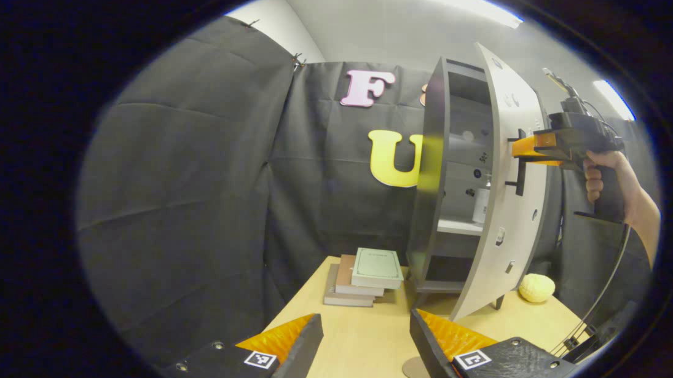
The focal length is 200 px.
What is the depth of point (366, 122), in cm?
90.5
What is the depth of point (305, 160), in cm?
91.2
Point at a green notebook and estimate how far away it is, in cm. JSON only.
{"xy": [377, 272], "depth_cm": 65.3}
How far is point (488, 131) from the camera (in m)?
0.691
